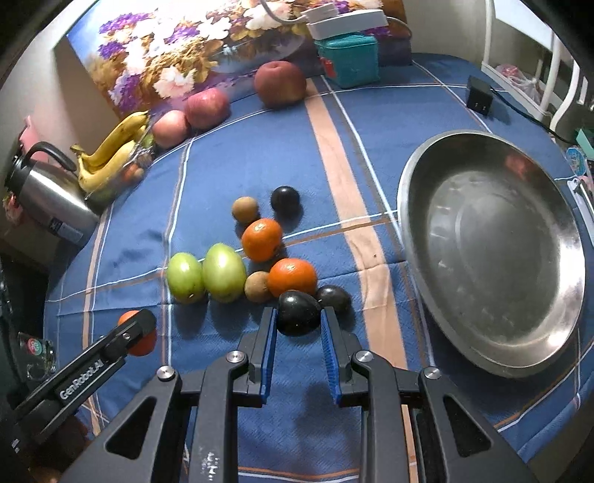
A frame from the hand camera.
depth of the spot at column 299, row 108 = 27.3 centimeters
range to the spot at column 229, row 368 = 6.9 centimeters
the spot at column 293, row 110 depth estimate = 27.5 centimeters
